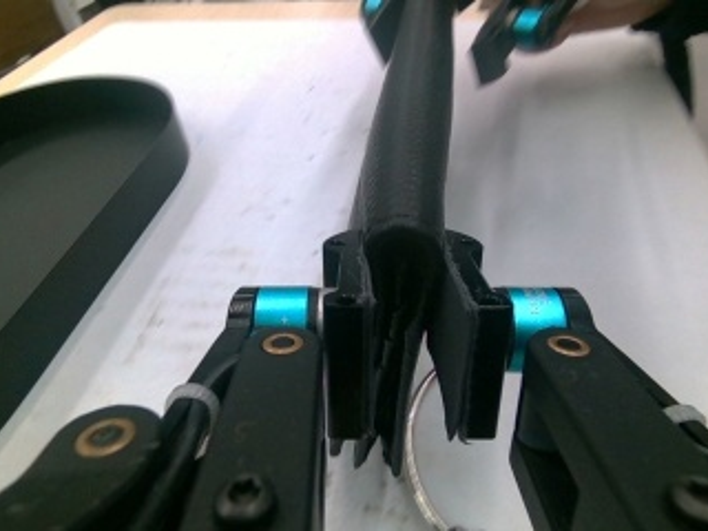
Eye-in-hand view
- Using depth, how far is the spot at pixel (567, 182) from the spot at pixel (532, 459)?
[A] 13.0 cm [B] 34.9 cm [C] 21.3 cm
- C
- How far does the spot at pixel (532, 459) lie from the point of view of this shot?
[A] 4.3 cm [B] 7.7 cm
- B
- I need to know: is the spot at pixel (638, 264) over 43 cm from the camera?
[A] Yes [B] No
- B
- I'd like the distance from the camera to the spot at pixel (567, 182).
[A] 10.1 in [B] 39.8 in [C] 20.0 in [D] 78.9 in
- A
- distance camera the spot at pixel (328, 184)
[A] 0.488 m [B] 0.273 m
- B
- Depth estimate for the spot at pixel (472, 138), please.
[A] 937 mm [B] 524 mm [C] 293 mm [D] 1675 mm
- C
